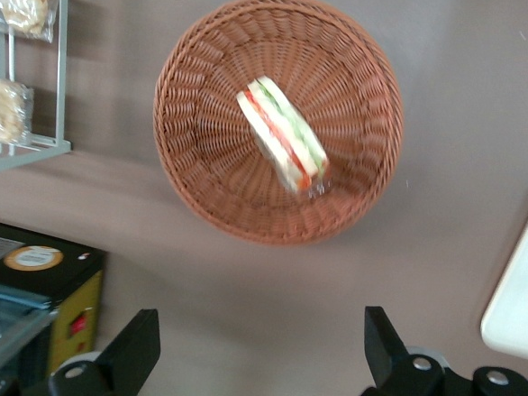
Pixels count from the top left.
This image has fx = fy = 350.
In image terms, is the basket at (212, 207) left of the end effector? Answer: Yes.
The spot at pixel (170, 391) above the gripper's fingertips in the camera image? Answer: No.
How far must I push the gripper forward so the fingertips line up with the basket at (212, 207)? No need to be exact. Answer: 0.29 metres.
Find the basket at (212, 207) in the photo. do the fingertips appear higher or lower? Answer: Lower.
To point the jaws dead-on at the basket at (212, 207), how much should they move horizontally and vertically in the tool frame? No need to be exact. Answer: Left by 0.08 metres and down by 0.03 metres.
